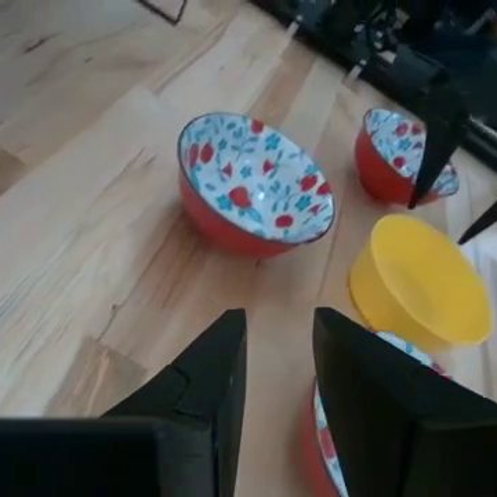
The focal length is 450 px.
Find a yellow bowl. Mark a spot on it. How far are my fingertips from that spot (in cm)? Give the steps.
Where the fingertips would meet: pixel (284, 331), depth ≈ 11.0 cm
Yellow bowl: pixel (420, 294), depth ≈ 39.5 cm
Ahead = object depth − fingertip depth = 39.5 − 11.0 = 28.5 cm
Right of the fingertips ≈ 14.7 cm
Down from the fingertips ≈ 1.8 cm
Total distance = √(ahead² + right² + down²) = √(28.5² + 14.7² + 1.8²) = 32.1 cm
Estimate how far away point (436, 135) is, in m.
0.321
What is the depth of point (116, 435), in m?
0.035
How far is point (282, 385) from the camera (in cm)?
28.5
